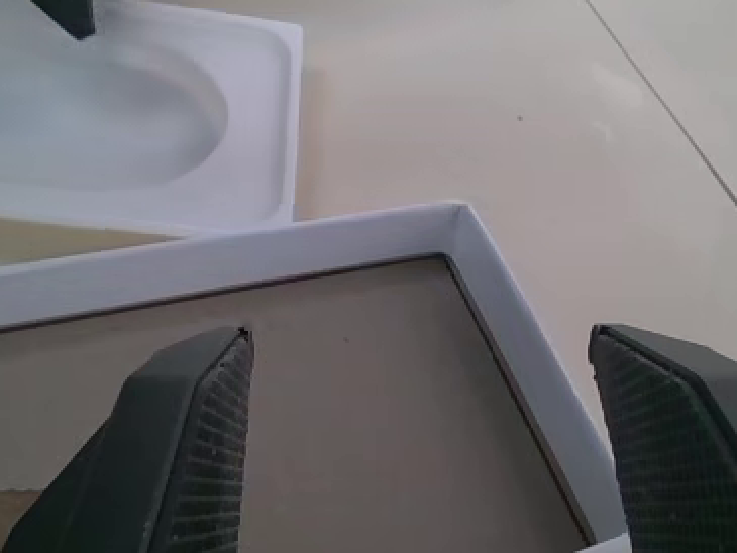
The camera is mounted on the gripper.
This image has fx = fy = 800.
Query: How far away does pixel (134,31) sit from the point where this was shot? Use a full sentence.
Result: From the lens, pixel (134,31) is about 25.5 cm away.
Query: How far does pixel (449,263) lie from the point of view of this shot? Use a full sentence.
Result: Pixel (449,263) has a depth from the camera of 22.1 cm.
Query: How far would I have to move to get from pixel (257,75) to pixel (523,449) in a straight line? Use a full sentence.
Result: The distance of pixel (257,75) from pixel (523,449) is about 14.4 cm.
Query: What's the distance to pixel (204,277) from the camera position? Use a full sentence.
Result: From the lens, pixel (204,277) is about 19.8 cm away.
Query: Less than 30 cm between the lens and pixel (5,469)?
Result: yes
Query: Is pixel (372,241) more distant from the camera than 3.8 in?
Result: yes
